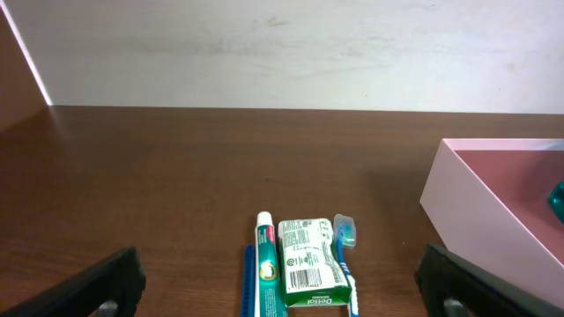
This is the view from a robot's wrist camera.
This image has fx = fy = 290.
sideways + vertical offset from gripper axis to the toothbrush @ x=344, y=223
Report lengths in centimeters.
right by 6.9 centimeters, down by 13.3 centimeters
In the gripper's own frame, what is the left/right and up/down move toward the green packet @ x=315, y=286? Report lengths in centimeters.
right by 2.8 centimeters, down by 12.4 centimeters
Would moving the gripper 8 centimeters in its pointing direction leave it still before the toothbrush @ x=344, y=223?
yes
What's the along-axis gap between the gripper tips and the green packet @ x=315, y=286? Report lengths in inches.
~3.7 inches
